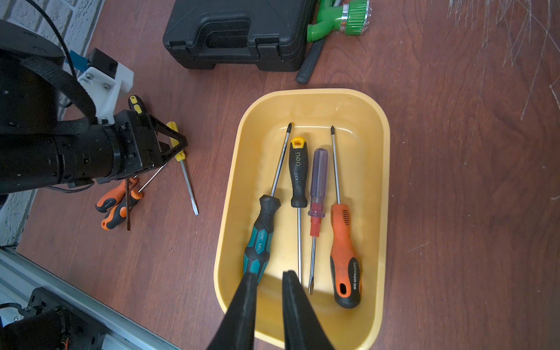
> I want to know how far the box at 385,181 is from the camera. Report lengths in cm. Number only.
18.4
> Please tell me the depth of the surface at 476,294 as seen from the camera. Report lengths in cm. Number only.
20.2
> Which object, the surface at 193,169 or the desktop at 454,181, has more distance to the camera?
surface at 193,169
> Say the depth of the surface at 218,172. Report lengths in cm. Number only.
31.4
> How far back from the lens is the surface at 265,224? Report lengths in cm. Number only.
24.8
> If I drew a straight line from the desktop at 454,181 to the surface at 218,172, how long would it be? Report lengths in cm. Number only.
31.0
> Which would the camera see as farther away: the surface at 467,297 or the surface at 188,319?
surface at 188,319
